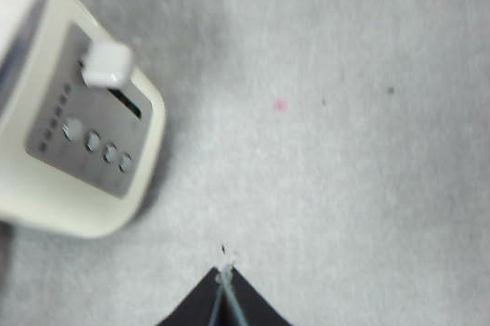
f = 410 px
Q: The button at pixel (91, 139) must be brought in line with the gripper. Does it move left or right in the image?
A: right
Q: Judging by the camera view, is the toaster at pixel (49, 118) farther away than 200mm from the gripper's fingertips, straight-line? Yes or no?
A: No
Q: Determine whether a 300mm forward translation of the gripper leaves the fingertips short of the point level with the button at pixel (91, 139). Yes or no?
A: No
